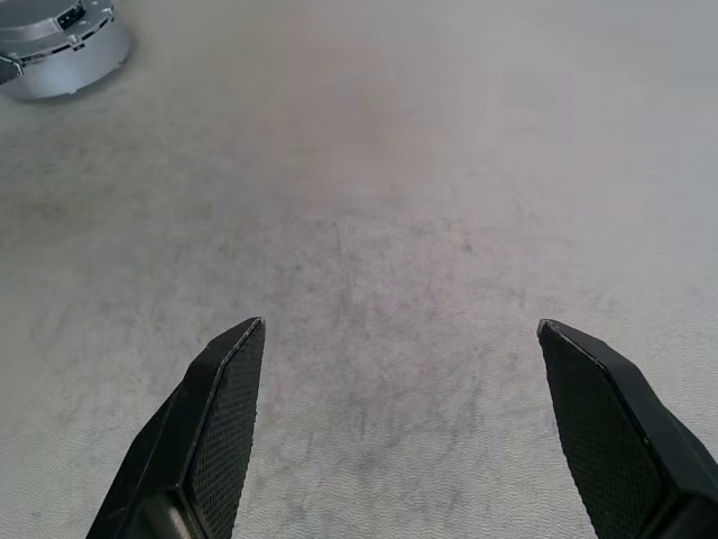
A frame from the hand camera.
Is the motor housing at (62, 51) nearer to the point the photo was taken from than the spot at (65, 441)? no
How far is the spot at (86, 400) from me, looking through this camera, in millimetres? 165 millimetres
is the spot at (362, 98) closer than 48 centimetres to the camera yes
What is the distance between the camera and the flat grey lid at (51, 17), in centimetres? 27.0 centimetres
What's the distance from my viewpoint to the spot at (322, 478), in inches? 5.5 inches
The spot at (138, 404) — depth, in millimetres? 162 millimetres
